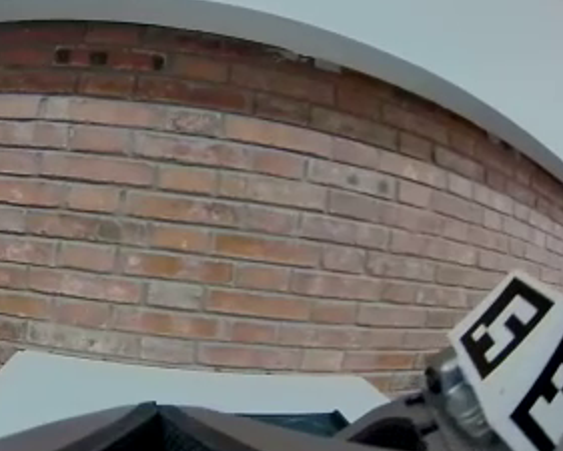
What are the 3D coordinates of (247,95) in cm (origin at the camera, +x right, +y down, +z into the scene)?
(-5.7, -26.6, 61.3)

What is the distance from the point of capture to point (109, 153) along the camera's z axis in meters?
0.503

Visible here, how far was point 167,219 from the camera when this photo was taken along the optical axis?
1.807ft

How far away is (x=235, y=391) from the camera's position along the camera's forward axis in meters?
0.550

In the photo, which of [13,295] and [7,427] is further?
[13,295]

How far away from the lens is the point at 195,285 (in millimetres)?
576

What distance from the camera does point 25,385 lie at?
331mm

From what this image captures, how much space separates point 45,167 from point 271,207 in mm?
461

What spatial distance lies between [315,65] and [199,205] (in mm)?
408

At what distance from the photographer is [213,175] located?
1.925ft

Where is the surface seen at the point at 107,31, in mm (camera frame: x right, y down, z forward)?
(-312, -411, 494)

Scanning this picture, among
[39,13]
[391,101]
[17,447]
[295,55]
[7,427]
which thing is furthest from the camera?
[391,101]

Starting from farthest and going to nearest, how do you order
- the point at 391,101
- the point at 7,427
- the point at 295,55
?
the point at 391,101 → the point at 295,55 → the point at 7,427

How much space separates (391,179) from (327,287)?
0.296 metres

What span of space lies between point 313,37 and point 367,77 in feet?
0.749

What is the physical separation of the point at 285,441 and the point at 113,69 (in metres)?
0.648

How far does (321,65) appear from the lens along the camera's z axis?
68.1cm

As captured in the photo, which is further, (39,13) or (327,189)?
(327,189)

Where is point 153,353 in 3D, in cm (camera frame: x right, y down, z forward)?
(-24.6, 26.5, 54.4)

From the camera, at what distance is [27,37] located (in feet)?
1.391

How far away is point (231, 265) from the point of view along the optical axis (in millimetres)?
605

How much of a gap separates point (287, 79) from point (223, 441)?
0.684 meters
